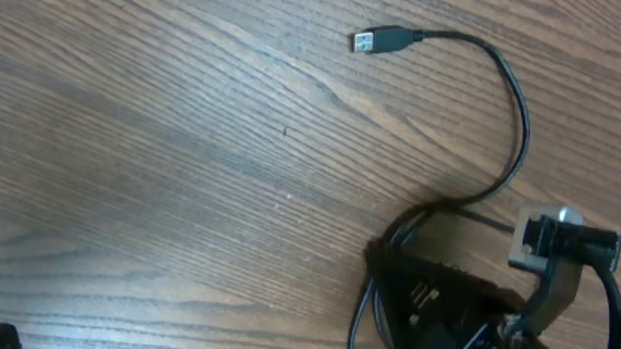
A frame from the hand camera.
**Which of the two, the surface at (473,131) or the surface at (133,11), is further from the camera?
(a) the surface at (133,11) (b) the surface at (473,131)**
b

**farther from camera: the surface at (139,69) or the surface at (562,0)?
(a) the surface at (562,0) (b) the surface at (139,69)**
a

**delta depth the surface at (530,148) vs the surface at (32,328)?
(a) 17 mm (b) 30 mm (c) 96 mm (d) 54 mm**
c

